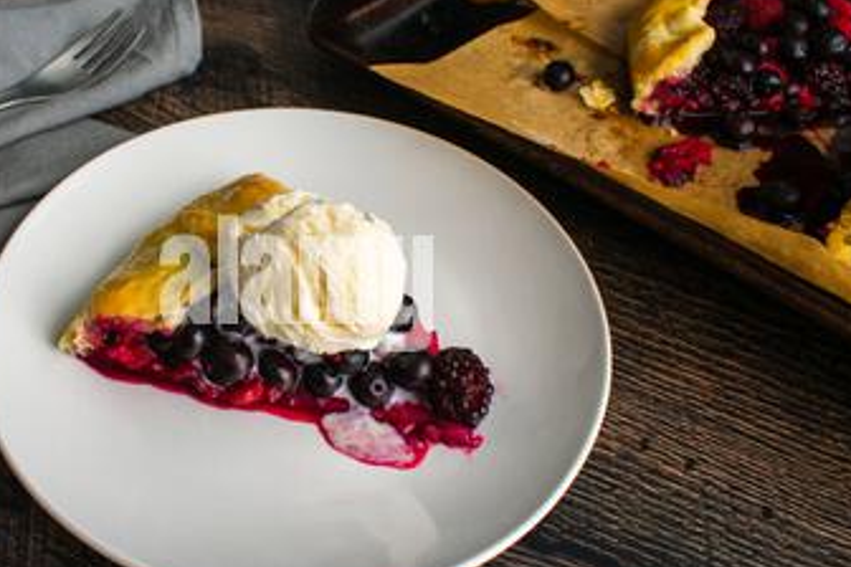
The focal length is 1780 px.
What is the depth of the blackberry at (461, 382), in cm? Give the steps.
Edge pixels: (461, 346), (461, 425)
True size ≈ 2.7 cm
Size in the image = 425 − 346 = 79 px
Depth = focal length × true size ÷ size in the image = 1780 × 2.7 ÷ 79 = 60.8 cm
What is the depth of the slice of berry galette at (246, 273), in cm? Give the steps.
Edge pixels: (104, 278), (490, 407)
True size ≈ 14.2 cm
Size in the image = √((490 − 104)² + (407 − 278)²) = 407 px
Depth = focal length × true size ÷ size in the image = 1780 × 14.2 ÷ 407 = 62.1 cm
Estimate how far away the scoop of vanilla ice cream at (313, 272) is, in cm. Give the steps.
Edge pixels: (239, 275), (407, 274)
True size ≈ 5.8 cm
Size in the image = √((407 − 239)² + (275 − 274)²) = 168 px
Depth = focal length × true size ÷ size in the image = 1780 × 5.8 ÷ 168 = 61.5 cm
